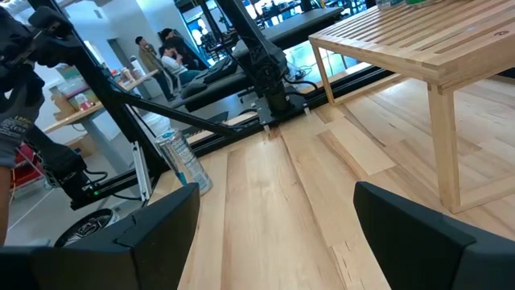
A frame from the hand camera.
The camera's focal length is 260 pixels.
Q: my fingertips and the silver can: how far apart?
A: 386 millimeters.
